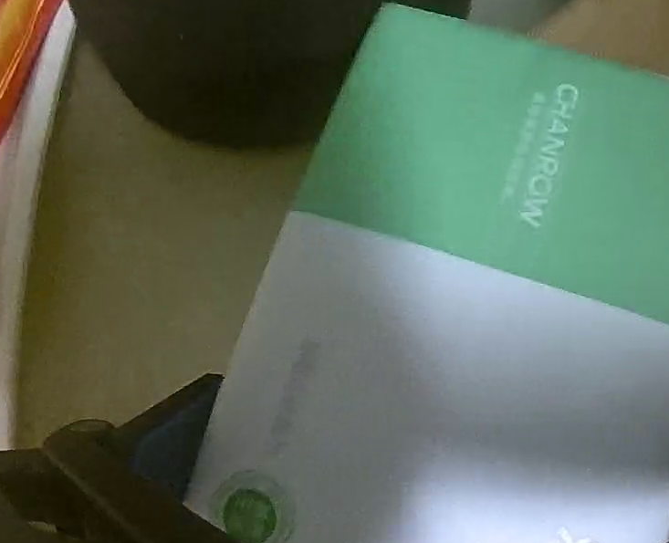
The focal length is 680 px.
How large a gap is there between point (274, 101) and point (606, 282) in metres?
0.106

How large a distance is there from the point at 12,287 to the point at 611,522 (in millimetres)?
165

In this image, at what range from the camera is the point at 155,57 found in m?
0.179

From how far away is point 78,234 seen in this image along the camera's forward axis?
0.660ft

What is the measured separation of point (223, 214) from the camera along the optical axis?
196 mm

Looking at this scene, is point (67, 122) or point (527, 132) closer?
point (527, 132)

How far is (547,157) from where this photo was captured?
0.420 ft

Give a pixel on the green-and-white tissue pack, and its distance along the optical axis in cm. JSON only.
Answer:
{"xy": [488, 277], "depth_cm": 12.3}

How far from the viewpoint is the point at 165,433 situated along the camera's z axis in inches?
4.33

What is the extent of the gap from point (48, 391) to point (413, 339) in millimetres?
122

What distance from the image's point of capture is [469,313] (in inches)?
4.77

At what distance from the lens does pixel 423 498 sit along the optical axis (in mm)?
110

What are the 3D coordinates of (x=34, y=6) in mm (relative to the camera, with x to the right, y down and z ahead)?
(-112, -91, 214)

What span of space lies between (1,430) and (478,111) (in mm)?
151

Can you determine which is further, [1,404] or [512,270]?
[1,404]

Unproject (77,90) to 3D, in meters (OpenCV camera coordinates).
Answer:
(-0.091, -0.060, 0.217)

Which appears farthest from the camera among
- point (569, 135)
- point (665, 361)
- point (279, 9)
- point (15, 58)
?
point (15, 58)

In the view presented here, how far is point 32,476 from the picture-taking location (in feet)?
0.286
